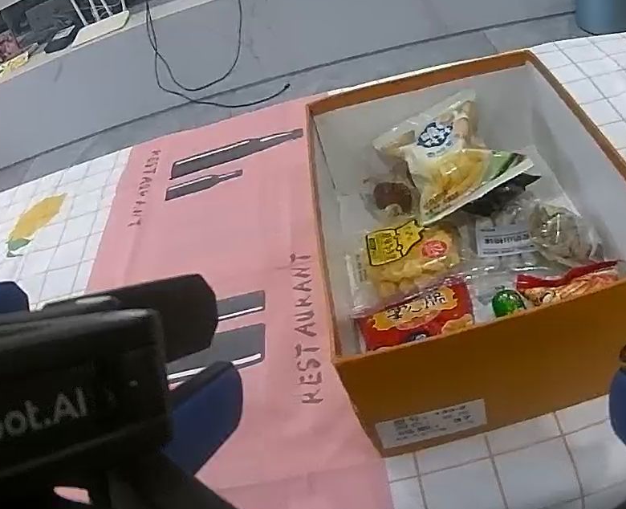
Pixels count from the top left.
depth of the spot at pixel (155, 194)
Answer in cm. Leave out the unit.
71.1
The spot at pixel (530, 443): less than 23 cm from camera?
no
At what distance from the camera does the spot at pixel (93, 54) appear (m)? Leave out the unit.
1.706
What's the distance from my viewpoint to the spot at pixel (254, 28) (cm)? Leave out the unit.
167.1
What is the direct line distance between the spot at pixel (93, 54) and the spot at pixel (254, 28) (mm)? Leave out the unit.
517
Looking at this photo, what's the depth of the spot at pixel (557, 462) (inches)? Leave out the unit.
13.4
